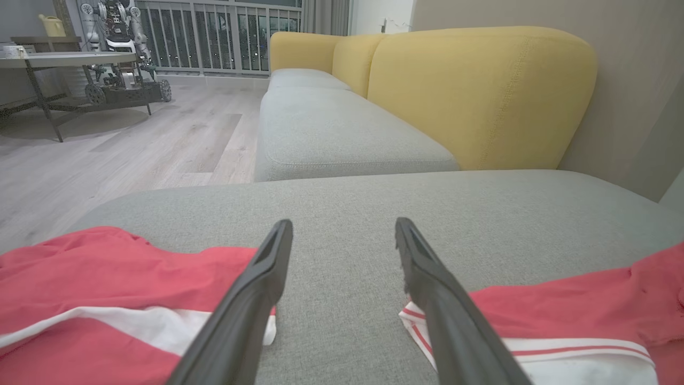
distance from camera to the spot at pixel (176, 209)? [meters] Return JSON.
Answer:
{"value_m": 0.363}
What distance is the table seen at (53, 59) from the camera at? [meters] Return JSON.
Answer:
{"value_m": 1.319}
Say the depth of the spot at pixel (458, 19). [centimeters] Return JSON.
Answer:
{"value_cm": 126.5}
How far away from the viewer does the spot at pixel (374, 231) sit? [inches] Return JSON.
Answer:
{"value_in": 12.9}
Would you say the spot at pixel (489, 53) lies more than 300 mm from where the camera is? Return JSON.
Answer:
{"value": true}
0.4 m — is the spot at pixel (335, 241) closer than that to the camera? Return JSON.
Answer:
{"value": true}
